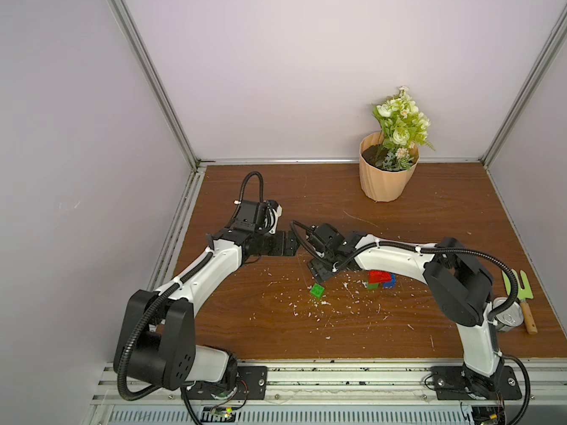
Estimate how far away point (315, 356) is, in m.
0.790
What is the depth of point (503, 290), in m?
0.899
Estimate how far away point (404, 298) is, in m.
0.884
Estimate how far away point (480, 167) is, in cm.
125.1
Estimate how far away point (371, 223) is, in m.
1.047
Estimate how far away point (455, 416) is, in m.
0.708
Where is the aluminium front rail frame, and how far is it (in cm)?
(290, 385), 76.1 cm
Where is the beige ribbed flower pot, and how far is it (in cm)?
(379, 185), 100.3 cm
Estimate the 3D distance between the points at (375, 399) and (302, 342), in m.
0.219
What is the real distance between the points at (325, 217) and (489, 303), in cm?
60.2
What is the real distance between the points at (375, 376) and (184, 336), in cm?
53.0
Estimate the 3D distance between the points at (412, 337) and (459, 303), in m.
0.386
